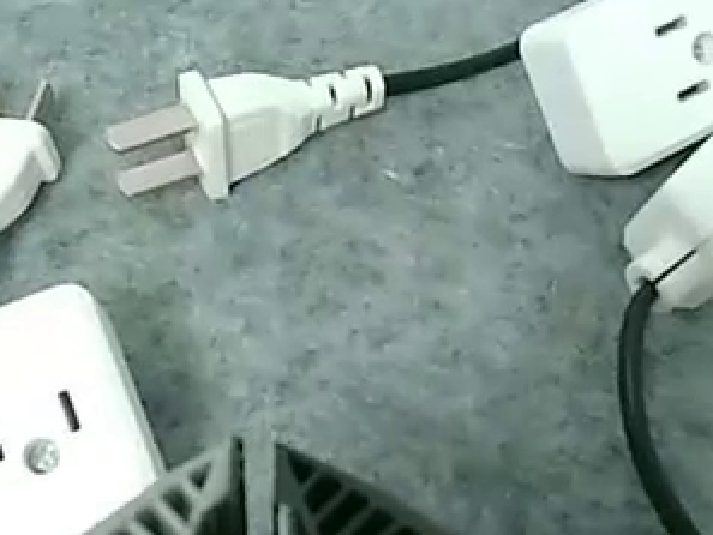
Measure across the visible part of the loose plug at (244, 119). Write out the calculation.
Physical size ≈ 2.0 cm
Opposite edges: (243, 74), (246, 177)
Size in the image = √((246 − 243)² + (177 − 74)²) = 103 px
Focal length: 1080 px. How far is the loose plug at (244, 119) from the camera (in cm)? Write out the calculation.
Depth = focal length × physical size / size in the image = 1080 × 2.0 / 103 = 21.0 cm
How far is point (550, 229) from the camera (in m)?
0.203
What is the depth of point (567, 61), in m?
0.186
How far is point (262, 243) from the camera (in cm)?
20.4
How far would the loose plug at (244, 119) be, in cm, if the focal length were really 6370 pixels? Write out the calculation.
Depth = focal length × physical size / size in the image = 6370 × 2.0 / 103 = 123.7 cm
